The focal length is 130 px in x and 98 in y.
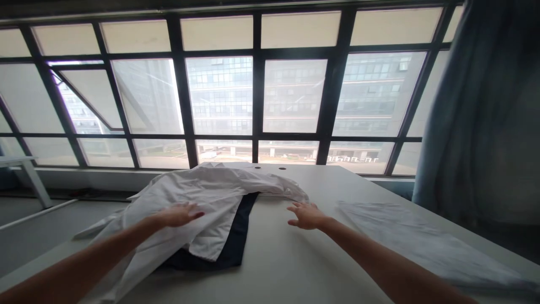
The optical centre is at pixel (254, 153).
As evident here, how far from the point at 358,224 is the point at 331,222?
21.6 centimetres

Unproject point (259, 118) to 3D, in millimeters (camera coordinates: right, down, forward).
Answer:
(60, -503, 1477)

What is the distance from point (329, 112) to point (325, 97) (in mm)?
214

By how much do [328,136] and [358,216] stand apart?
1.356 meters

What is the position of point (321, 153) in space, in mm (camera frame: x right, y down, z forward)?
(819, 2, 1637)

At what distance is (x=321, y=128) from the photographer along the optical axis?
1.575 m

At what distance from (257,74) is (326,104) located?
85.0 centimetres

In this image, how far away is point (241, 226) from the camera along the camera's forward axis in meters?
0.438

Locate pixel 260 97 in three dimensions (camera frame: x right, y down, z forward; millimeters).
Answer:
(68, -793, 1442)

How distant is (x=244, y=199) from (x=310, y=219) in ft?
0.979

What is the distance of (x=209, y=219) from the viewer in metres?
0.437

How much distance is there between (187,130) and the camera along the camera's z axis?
1662mm

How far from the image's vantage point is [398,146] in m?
1.779

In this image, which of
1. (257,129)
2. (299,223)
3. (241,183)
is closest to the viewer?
(299,223)

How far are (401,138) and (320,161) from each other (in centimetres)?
109.2

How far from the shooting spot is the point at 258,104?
1.467 meters

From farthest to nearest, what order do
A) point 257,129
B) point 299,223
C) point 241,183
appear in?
point 257,129 > point 241,183 > point 299,223

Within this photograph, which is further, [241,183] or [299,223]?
[241,183]

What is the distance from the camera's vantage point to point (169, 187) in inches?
23.61

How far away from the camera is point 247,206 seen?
54.0 cm

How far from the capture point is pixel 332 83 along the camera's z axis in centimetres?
142.4

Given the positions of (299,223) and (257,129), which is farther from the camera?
(257,129)
